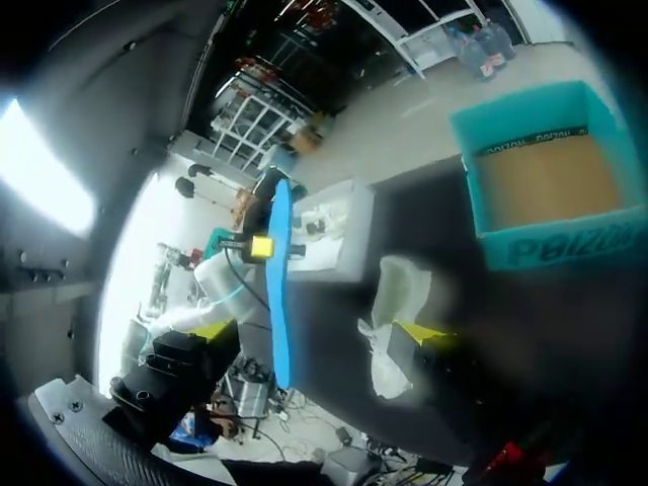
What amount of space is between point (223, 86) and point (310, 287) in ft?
16.11

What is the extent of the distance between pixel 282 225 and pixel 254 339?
83.8cm

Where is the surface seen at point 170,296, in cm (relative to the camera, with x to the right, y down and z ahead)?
(-279.9, 96.0, 329.8)

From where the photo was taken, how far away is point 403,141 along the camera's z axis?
5.708 ft

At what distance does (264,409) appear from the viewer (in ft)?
5.47

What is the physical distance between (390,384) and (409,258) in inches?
11.21

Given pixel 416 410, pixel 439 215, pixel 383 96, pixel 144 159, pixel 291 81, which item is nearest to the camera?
pixel 416 410

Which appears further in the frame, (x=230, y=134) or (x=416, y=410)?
(x=230, y=134)

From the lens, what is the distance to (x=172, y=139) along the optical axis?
146.84 inches

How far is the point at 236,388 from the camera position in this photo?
5.296 feet

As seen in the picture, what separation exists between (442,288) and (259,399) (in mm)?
2101

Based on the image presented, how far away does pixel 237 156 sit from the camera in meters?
4.58

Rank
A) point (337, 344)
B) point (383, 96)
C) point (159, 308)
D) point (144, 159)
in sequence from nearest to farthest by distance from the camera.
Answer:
point (337, 344), point (159, 308), point (383, 96), point (144, 159)

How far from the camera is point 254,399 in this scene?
1.63 m

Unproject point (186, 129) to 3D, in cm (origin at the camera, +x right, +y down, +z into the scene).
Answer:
(-324.2, -289.6, 399.3)

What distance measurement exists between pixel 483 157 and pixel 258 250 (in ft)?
1.75

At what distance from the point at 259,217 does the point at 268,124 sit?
160.21 inches

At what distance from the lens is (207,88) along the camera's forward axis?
324.8cm

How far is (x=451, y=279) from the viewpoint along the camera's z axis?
37.1cm

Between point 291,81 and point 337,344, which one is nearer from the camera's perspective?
point 337,344

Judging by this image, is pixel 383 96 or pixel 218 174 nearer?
pixel 383 96

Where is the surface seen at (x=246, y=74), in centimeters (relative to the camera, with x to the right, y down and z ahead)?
(-108.6, -262.4, 235.6)

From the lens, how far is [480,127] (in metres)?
0.30
